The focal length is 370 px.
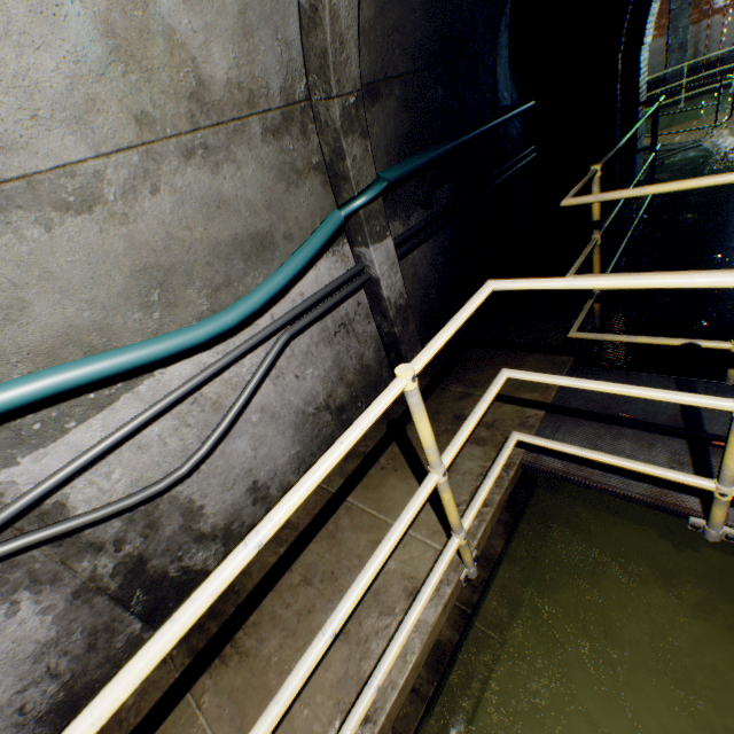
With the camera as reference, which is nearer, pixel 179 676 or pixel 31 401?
pixel 31 401

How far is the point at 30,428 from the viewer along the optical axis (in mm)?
1622

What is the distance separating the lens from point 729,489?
1.52 meters

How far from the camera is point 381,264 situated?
9.33 feet

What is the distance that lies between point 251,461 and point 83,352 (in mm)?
1187

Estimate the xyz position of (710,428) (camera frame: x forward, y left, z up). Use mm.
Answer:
(2090, -1956, -349)

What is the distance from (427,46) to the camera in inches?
118

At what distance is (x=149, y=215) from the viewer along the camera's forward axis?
71.0 inches

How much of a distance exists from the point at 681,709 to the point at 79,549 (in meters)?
3.21

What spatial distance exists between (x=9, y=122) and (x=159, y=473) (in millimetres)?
1667

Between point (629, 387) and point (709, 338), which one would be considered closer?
point (629, 387)

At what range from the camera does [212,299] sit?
213cm

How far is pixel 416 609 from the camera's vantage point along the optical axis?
1.55 metres

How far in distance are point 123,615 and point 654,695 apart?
2.94 m

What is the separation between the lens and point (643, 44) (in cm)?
613

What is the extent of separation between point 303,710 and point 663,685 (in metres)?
1.96

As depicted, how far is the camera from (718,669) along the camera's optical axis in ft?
6.55

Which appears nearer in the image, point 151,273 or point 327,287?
point 151,273

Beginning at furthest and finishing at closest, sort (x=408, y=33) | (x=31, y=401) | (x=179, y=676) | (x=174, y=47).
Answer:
(x=408, y=33)
(x=179, y=676)
(x=174, y=47)
(x=31, y=401)

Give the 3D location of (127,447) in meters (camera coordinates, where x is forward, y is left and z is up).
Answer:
(1.92, 1.25, -0.42)

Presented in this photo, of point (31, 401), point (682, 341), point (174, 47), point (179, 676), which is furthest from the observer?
point (682, 341)

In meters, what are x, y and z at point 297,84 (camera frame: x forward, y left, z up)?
(2.21, 0.42, 1.71)

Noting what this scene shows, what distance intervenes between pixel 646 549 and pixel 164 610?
125 inches
